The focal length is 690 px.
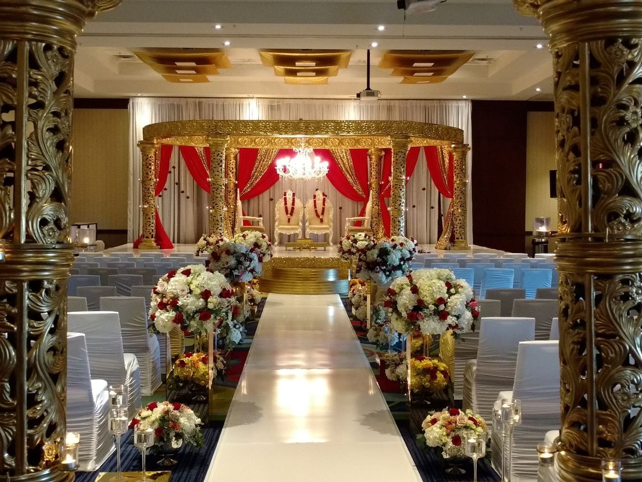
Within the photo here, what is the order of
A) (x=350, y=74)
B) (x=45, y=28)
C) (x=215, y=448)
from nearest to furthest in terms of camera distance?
(x=45, y=28)
(x=215, y=448)
(x=350, y=74)

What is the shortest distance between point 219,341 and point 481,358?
10.5 ft

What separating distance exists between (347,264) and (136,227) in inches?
319

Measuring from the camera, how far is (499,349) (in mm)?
4871

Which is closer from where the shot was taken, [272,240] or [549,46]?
[549,46]

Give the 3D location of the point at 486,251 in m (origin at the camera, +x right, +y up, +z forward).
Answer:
(3.91, -0.24, 16.33)

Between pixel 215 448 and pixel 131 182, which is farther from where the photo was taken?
pixel 131 182

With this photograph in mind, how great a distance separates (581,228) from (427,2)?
24.5ft

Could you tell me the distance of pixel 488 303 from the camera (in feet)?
20.7

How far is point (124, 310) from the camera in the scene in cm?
607

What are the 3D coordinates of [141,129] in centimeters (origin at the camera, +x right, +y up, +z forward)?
(-500, 309, 1919)

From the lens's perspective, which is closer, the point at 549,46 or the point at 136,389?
the point at 549,46

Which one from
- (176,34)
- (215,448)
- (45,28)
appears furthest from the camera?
(176,34)

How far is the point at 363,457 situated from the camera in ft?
14.2

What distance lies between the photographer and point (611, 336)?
7.18 feet

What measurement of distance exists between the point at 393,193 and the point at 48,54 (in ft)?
40.7

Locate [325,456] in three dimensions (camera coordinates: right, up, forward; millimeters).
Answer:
(27, -1353, 4344)

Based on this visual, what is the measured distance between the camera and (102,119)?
762 inches

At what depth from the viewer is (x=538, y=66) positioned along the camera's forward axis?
1664 centimetres

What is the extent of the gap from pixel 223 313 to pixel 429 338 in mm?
1877

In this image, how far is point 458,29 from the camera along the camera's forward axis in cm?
1155

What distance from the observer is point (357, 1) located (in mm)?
11117

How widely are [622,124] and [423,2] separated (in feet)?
24.4
